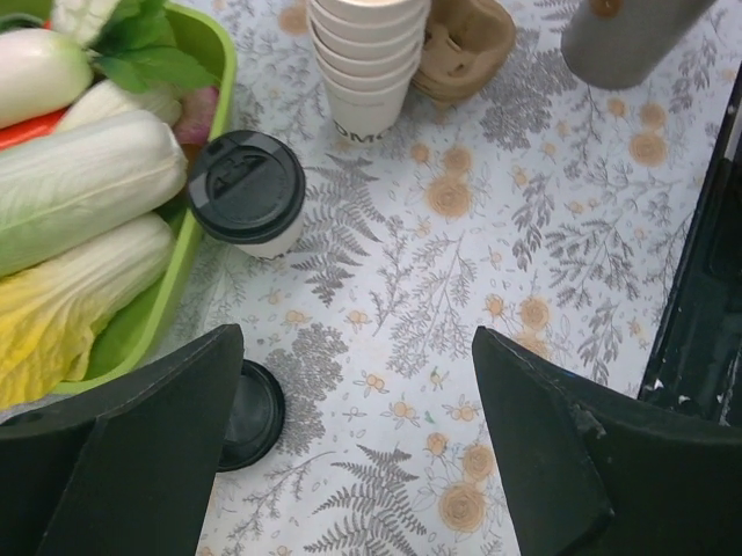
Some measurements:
**Which way, rightward or leftward in the camera's view, must the paper cup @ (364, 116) be slid to knock into the black lid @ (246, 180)?**
Leftward.

**Which direction should the black lid be nudged, right or left, to bring it sideways toward the brown pulp cup carrier in the picture?**
Right.

**Ranking the objects by how close they appear to the image's bottom edge, closest first, does the black lid rank above the brown pulp cup carrier?**
Yes.

**If you read the image row by row starting at the top edge, which of the brown pulp cup carrier or the black lid comes up first?**
The brown pulp cup carrier.

